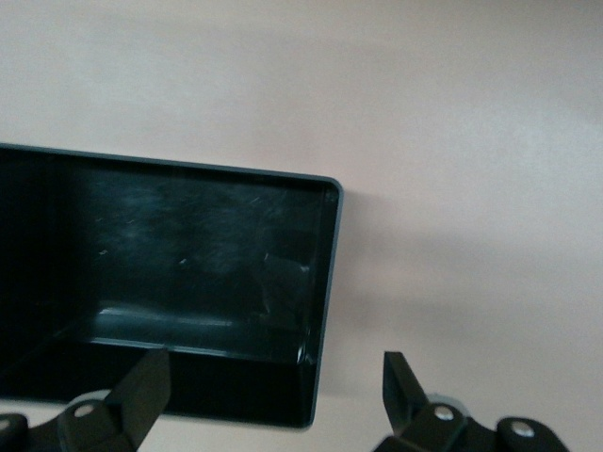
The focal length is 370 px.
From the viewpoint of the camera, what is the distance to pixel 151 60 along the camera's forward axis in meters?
0.377

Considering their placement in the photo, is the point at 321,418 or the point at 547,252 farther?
the point at 321,418

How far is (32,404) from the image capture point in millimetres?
347

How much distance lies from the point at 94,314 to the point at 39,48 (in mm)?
298

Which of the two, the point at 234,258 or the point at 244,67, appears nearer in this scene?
the point at 244,67

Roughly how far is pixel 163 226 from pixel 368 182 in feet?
0.771

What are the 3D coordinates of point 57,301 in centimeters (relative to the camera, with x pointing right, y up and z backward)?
(-29.2, -8.8, -42.9)

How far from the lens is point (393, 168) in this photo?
0.398 meters

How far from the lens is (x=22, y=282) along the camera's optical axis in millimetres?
381

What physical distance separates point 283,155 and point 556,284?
351 millimetres

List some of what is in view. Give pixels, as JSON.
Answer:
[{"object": "black box", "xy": [325, 273]}]

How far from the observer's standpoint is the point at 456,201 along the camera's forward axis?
1.328ft

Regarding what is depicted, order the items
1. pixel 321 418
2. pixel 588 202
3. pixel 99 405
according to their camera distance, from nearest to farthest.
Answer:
pixel 99 405 < pixel 588 202 < pixel 321 418

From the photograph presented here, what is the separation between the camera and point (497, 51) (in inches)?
14.77

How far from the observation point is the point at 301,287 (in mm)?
423

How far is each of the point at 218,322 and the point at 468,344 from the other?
30.2 centimetres

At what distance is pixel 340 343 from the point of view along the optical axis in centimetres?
43.8

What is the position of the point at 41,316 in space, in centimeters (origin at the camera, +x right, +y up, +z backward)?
(-29.9, -10.2, -41.2)
